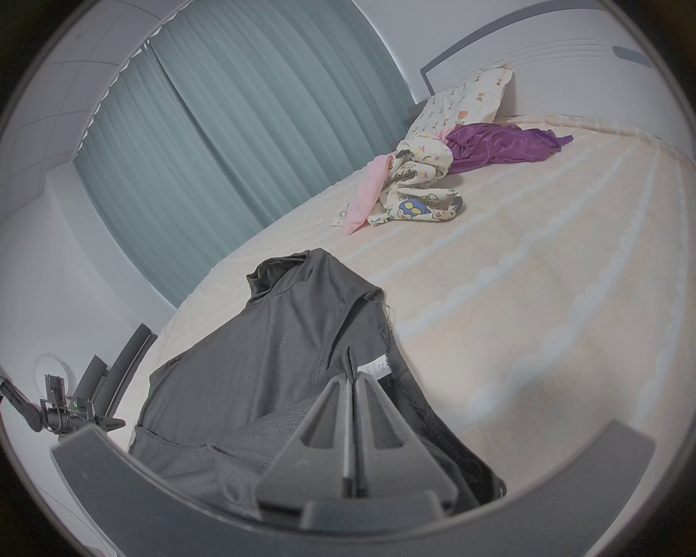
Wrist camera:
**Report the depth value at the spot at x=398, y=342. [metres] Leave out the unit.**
0.142

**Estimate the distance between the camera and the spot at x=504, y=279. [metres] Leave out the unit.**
0.126

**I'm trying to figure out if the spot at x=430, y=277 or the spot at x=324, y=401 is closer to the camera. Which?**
spot at x=324, y=401

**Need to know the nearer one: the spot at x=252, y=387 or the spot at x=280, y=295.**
spot at x=252, y=387

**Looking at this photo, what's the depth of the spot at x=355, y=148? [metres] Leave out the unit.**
1.300

